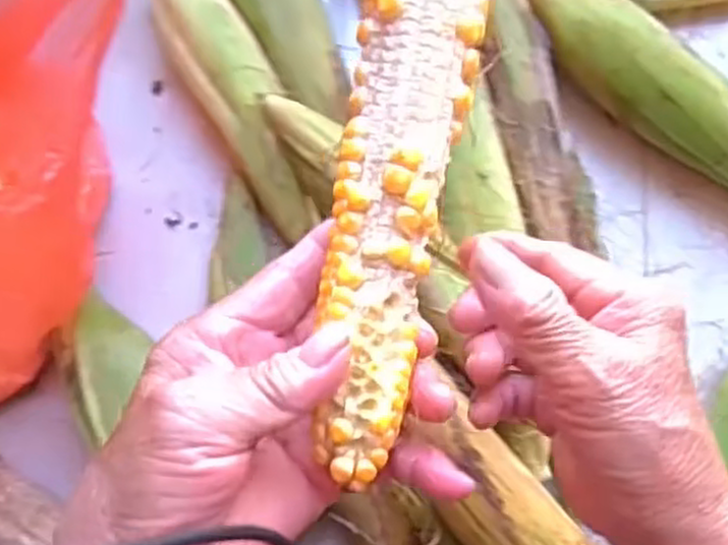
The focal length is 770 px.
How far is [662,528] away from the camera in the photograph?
0.742 feet

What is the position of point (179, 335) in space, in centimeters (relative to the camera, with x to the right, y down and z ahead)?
(-5.8, 2.2, 25.8)

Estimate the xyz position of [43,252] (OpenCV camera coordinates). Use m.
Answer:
(-0.145, -0.004, 0.386)

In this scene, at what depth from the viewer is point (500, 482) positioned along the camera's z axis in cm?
37.6

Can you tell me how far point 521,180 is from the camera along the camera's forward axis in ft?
1.510

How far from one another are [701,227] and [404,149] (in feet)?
1.060

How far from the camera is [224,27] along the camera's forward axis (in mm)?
468

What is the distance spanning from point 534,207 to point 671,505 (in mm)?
255

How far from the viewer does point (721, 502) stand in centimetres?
22.7

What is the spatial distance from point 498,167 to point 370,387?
0.247 meters

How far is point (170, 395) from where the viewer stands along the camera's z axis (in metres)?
0.232

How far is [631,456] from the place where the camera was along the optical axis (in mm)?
227

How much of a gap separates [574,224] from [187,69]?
0.237 m

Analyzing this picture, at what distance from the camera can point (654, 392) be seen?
9.09 inches

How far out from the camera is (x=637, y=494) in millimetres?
228

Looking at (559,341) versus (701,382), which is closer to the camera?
(559,341)

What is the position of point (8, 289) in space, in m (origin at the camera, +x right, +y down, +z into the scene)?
(-0.168, 0.013, 0.399)

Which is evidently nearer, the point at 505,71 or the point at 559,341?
the point at 559,341

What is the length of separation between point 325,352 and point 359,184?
57 millimetres

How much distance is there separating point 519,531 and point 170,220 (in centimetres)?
28.2
